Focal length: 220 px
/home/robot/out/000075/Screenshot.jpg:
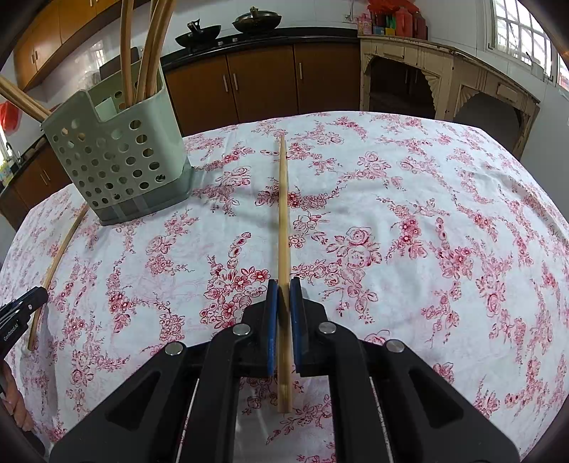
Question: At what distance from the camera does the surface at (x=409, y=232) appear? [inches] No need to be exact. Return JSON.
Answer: {"answer_in": 6}

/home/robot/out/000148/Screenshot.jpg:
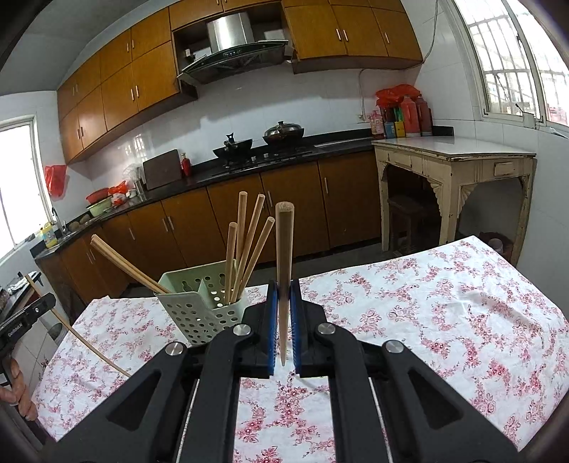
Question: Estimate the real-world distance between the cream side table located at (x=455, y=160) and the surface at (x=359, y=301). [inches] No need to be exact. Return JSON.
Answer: {"answer_in": 24}

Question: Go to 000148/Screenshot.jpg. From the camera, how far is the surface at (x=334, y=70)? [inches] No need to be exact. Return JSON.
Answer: {"answer_in": 61}

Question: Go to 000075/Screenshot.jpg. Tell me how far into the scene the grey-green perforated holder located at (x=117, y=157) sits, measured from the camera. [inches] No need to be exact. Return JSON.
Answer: {"answer_in": 6}

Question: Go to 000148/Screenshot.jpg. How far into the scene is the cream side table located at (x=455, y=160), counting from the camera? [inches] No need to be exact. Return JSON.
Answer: {"answer_in": 22}

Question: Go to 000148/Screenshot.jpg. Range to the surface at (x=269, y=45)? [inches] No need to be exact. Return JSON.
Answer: {"answer_in": 44}

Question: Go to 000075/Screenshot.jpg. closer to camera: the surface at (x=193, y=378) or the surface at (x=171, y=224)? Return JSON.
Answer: {"answer": "surface at (x=193, y=378)"}

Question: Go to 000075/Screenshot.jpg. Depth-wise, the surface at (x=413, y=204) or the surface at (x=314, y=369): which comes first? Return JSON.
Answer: {"answer": "surface at (x=314, y=369)"}

